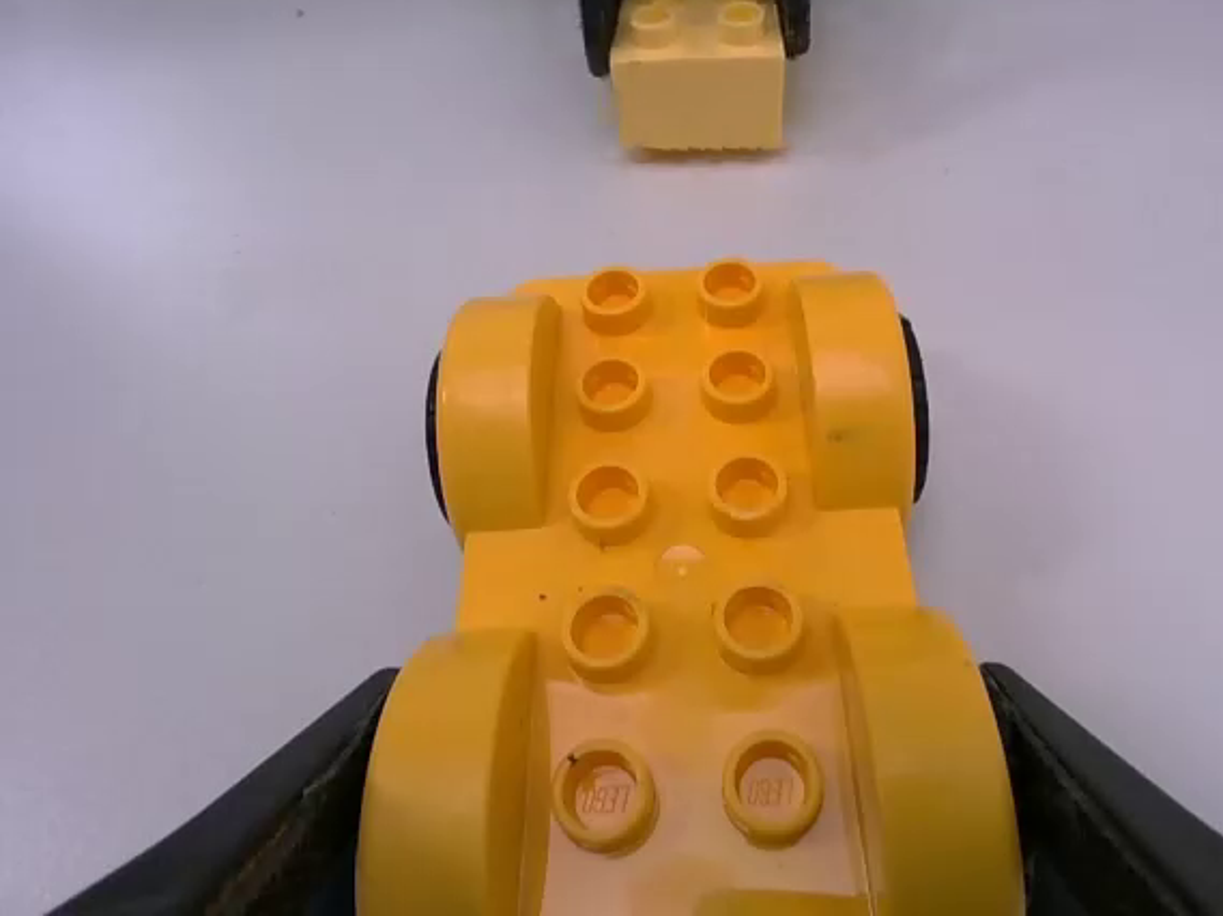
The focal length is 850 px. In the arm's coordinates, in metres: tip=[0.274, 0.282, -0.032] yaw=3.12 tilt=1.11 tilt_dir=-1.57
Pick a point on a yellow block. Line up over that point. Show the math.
Yellow block: at (699, 46)
Spot straight below the gripper: (696, 719)
Error right in the picture ≈ 0.001 m
Error up in the picture ≈ 0.125 m
Picture right, in the arm's axes = (cos(yaw), sin(yaw)) = (cos(3.12), sin(3.12)) = (-1.000, 0.022)
Picture up, in the arm's axes = (-sin(yaw), cos(yaw)) = (-0.022, -1.000)
Move = error right × picture right + error up × picture up = 0.001 × (-1.000, 0.022) + 0.125 × (-0.022, -1.000) = (-0.004, -0.125) m
New position = tip + move = (0.274, 0.282) + (-0.004, -0.125) = (0.270, 0.157) m
Length of the move = √((-0.004)² + (-0.125)²) = 0.125 m
Lined up before the move (within 0.02 m)? 0.125 ≥ 0.02, so no
